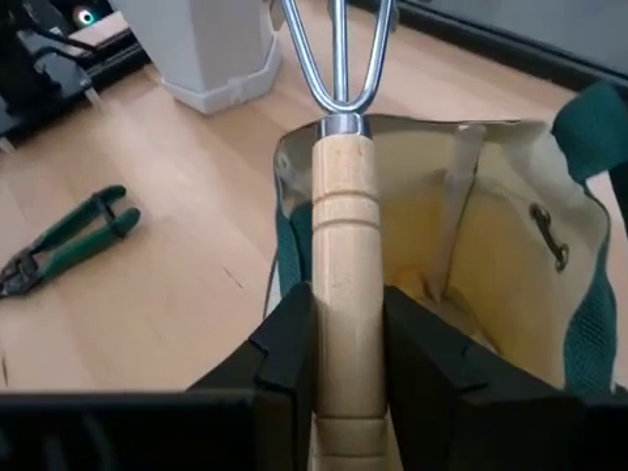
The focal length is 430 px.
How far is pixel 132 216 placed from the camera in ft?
1.136

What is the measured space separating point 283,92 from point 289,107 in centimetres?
3.0

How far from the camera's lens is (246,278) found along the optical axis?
11.97 inches

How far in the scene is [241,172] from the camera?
37.1cm

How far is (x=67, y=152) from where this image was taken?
0.438 meters

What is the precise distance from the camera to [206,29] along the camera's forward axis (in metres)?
0.361

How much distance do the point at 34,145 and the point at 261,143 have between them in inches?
10.48

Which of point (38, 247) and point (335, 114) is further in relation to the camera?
point (38, 247)

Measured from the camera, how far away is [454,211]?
0.626ft

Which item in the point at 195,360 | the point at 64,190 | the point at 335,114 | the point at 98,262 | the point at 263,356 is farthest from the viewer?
the point at 64,190

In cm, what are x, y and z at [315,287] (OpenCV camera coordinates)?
(0.0, 1.2, 9.9)

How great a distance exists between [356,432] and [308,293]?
3.1 centimetres

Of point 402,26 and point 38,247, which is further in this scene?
point 402,26

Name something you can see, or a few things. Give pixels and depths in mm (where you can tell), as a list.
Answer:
- mini rake [348, 196]: 102 mm
- open gardening bag [508, 224]

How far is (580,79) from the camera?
349 mm

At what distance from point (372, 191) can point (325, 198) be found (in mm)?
12

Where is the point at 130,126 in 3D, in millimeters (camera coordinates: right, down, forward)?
(-195, -116, 446)

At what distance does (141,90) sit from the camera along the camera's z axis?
48.4cm
